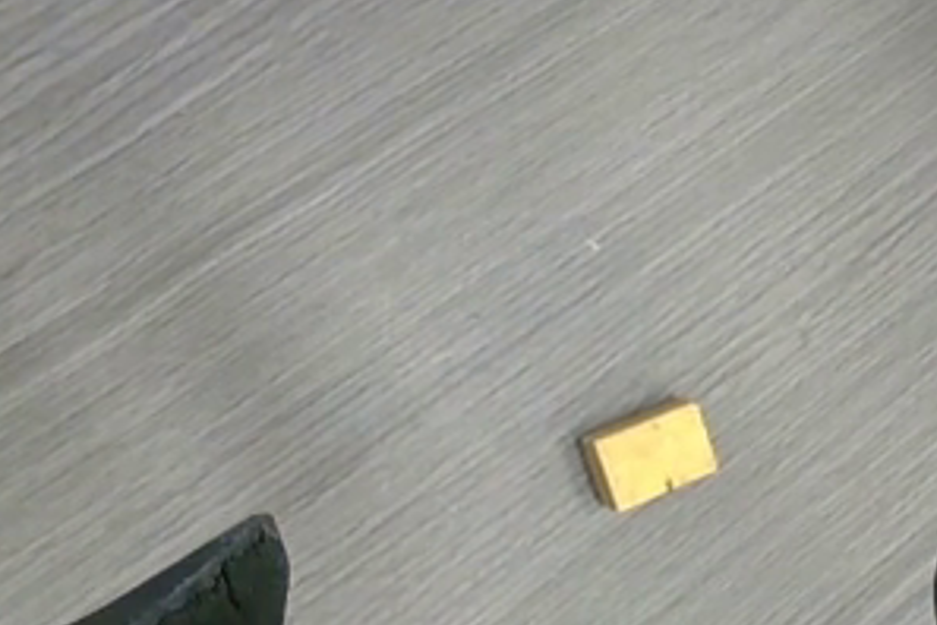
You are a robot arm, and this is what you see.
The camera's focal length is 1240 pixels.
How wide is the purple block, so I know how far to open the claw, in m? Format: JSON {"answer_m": null}
